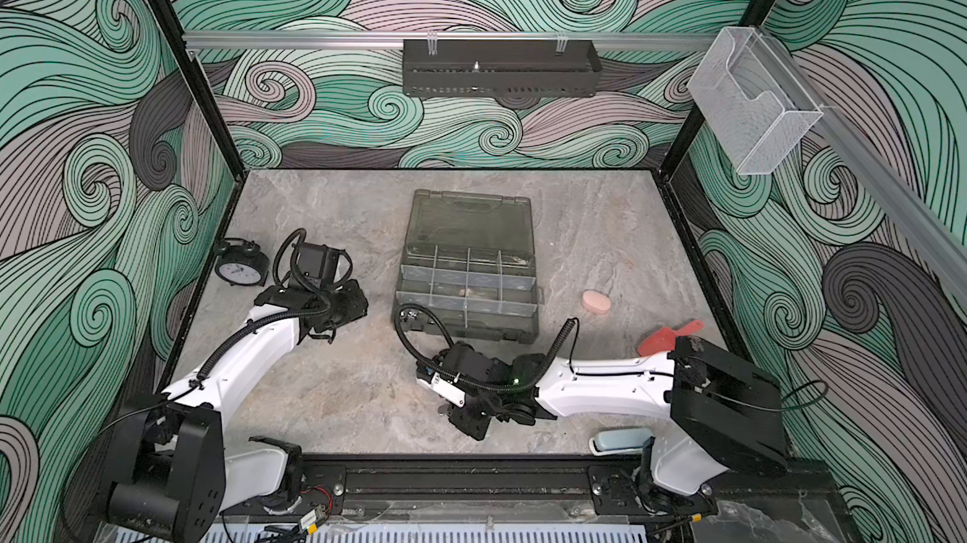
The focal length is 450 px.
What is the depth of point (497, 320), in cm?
94.9
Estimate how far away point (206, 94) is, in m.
1.061
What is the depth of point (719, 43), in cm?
91.4
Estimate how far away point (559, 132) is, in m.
1.194
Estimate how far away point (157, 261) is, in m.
0.921
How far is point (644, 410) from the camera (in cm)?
49.2
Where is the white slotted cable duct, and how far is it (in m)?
(341, 538), 0.713 m
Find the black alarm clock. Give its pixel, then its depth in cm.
(241, 262), 94.9 cm
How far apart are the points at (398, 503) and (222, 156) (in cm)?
91.9
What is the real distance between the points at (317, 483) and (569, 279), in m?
0.640
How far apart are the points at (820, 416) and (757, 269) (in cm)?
28.3
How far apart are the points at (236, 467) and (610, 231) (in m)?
0.927
